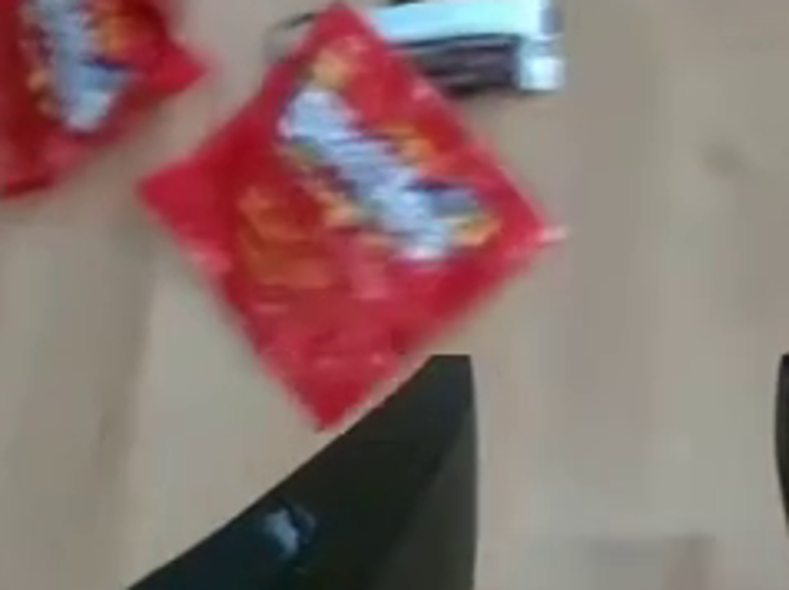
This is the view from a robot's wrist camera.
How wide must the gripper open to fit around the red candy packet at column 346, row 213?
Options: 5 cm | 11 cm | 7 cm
7 cm
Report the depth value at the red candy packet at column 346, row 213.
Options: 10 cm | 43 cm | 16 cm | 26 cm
26 cm
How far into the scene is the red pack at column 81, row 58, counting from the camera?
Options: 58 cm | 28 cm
28 cm
